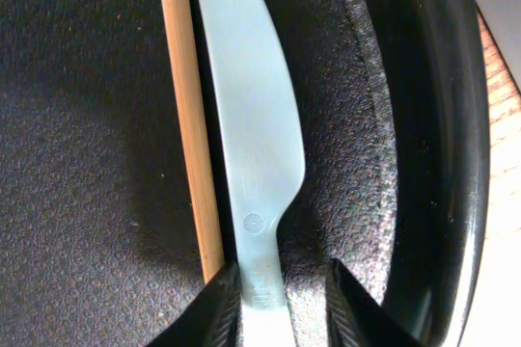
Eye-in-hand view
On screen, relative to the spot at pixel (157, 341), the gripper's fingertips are higher.
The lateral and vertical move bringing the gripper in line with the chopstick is 0.026 metres to the left and 0.043 metres up.
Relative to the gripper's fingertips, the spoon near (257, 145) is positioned 0.007 metres to the left, 0.040 metres up and 0.014 metres forward.
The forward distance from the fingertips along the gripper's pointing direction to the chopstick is 0.015 metres.
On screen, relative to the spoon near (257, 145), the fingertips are lower.
